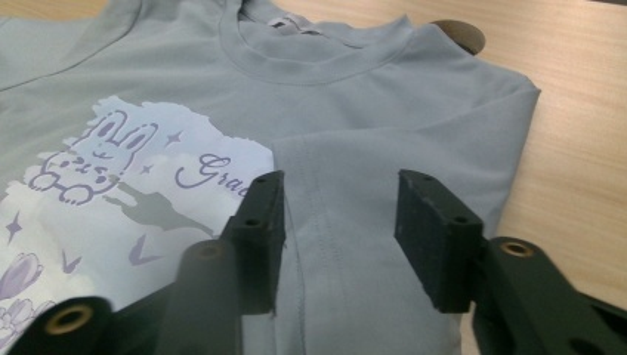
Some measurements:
Please tell me the depth of the surface at (599, 85) as seen from the camera. I need it in mm. 200 mm.
What's the z-distance of the surface at (454, 176) from the camera, in mm? 158 mm.
Is the surface at (451, 132) out past 430 mm from the camera? Answer yes or no. No.
what is distance of the surface at (348, 244) to the camera
I need it in mm. 155 mm.
Give me the range from the camera to the surface at (519, 147). I need it in mm. 168 mm.
does the camera sit more than 120 mm from the surface at (540, 185)
Answer yes or no. Yes.
In the actual world, the surface at (519, 147) is how far from the surface at (451, 132), in mm? 34 mm.
